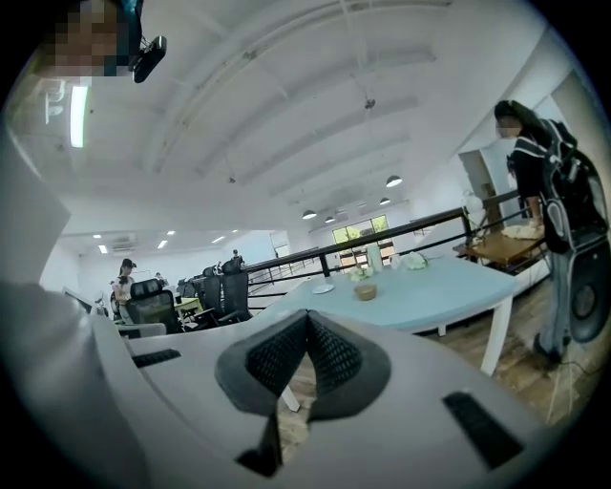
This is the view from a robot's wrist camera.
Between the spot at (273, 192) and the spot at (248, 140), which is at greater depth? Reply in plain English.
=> The spot at (273, 192) lies farther out.
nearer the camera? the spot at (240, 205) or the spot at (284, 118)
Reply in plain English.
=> The closer one is the spot at (284, 118).
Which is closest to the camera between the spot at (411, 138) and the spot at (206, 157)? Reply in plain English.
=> The spot at (206, 157), it seems.
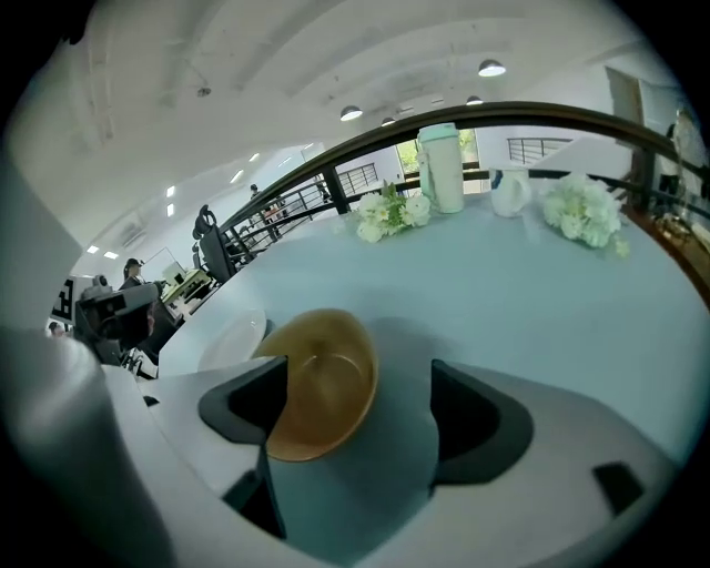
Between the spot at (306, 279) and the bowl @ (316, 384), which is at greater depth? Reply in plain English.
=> The spot at (306, 279) lies farther out.
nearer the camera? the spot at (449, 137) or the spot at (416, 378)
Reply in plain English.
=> The closer one is the spot at (416, 378).
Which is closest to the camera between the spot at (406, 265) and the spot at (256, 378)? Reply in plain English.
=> The spot at (256, 378), it seems.
